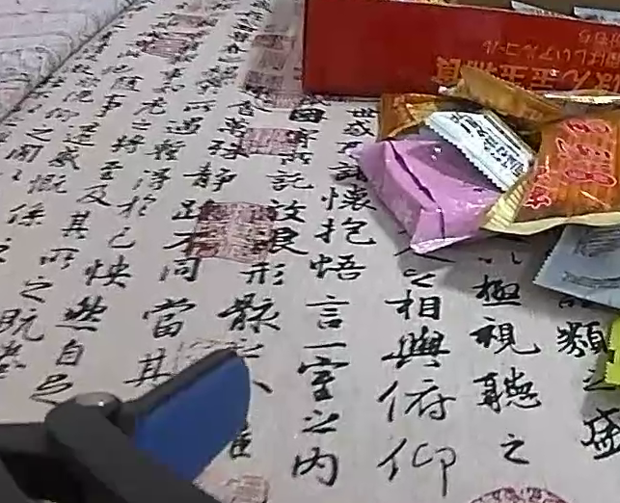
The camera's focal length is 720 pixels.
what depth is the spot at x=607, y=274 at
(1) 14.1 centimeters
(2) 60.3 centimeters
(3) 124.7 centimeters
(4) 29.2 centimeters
4
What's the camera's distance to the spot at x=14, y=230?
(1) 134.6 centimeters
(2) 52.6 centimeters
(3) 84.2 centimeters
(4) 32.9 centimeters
4
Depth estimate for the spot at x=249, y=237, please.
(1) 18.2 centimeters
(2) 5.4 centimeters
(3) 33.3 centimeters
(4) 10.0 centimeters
3
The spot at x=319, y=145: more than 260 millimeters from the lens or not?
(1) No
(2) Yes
2
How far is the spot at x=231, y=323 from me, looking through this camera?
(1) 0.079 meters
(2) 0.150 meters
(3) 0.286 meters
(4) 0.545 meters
3
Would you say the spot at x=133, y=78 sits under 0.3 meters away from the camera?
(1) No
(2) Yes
1
